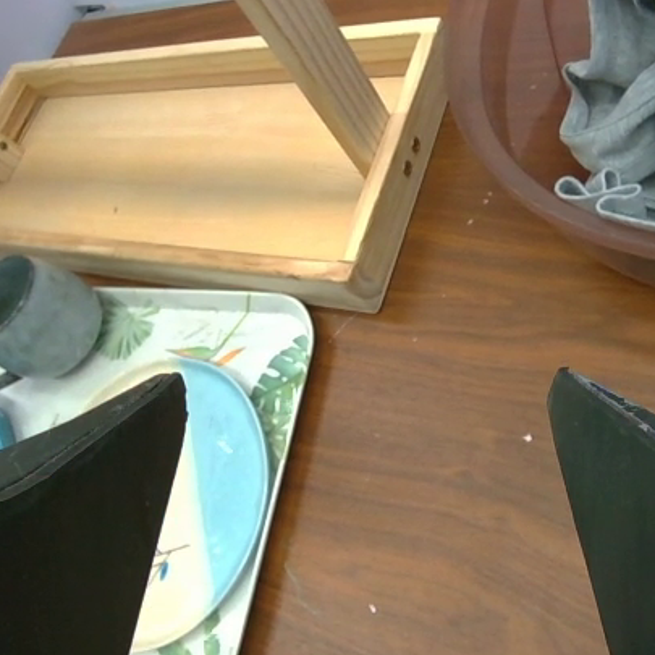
**Question:** Q: how far are the fingertips from the mug at (29,317), in inches? Return JSON.
**Answer:** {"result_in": 17.2}

